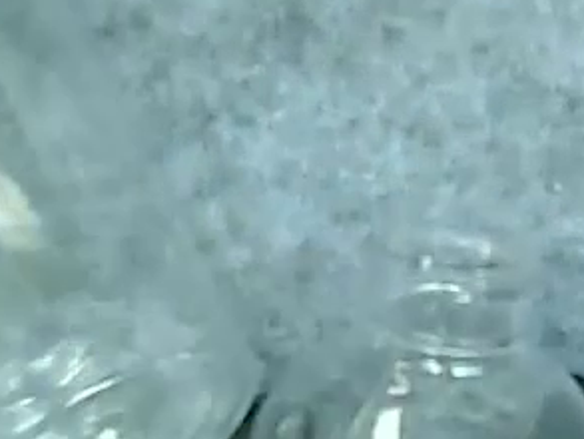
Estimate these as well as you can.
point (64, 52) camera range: 10.8 cm
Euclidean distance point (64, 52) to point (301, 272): 3.7 cm
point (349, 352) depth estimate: 11.0 cm
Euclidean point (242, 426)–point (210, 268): 2.0 cm
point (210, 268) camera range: 11.4 cm
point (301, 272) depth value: 11.2 cm
